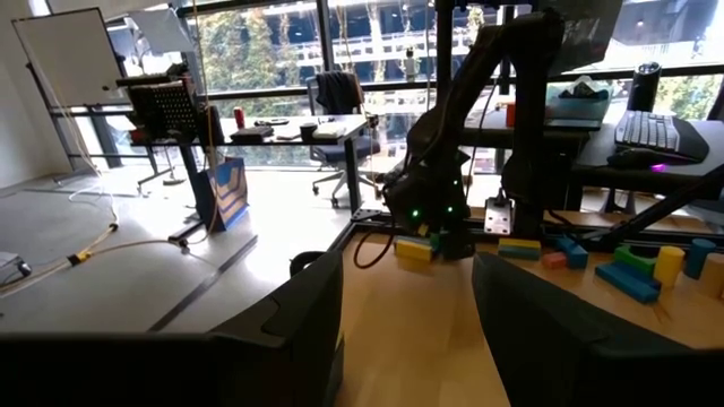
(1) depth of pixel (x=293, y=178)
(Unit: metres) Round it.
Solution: 3.8m
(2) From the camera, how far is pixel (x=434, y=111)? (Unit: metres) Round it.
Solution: 0.6m
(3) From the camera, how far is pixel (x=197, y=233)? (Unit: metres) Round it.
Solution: 2.9m
